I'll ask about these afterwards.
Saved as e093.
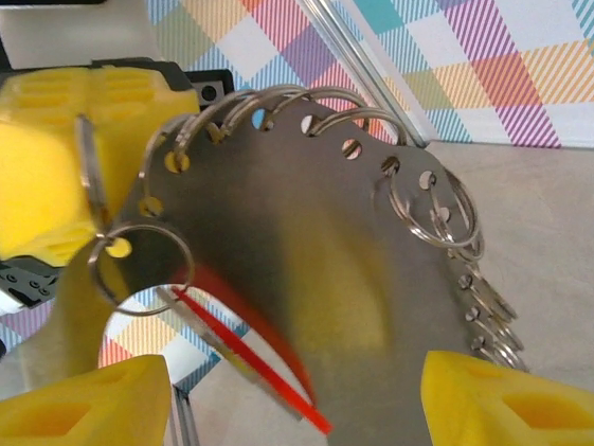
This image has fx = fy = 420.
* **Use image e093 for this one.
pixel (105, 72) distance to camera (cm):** 11.5
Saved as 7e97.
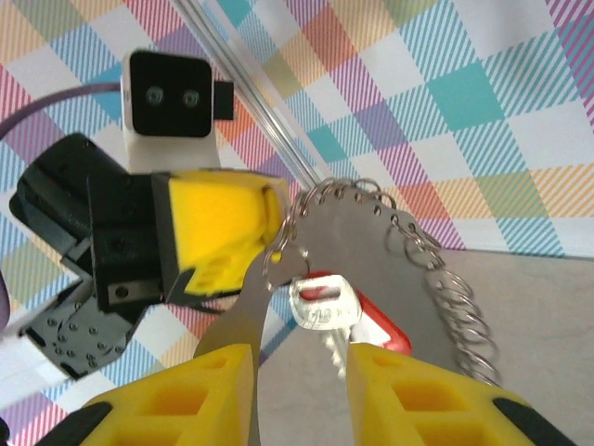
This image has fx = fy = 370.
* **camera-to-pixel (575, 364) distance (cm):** 43.8
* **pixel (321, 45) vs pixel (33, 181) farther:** pixel (321, 45)
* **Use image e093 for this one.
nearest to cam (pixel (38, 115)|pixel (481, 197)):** pixel (38, 115)
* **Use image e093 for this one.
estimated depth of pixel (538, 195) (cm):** 58.1
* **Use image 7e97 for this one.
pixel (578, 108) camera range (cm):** 42.5
